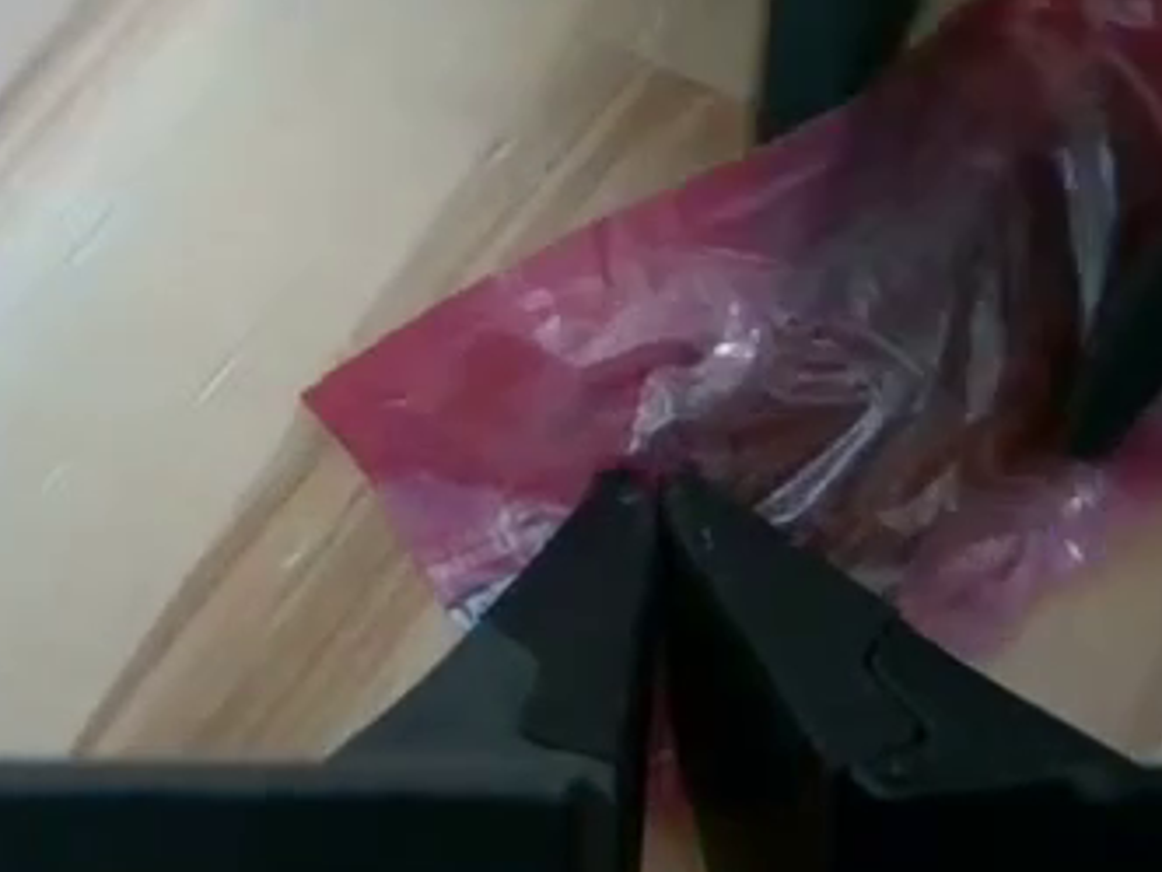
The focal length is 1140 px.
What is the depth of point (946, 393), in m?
0.113
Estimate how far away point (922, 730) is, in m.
0.061
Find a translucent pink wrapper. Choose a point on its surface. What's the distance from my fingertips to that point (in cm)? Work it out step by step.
Where the fingertips would meet: at (661, 524), depth ≈ 11.0 cm
Translucent pink wrapper: at (806, 330), depth ≈ 11.6 cm
Forward = object depth - fingertip depth = 11.6 - 11.0 = 0.6 cm
Right of the fingertips ≈ 1.6 cm
Down from the fingertips ≈ -1.9 cm
Straight-line distance = √(forward² + right² + down²) = √(0.6² + 1.6² + (-1.9)²) = 2.6 cm
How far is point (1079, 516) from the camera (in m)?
0.110
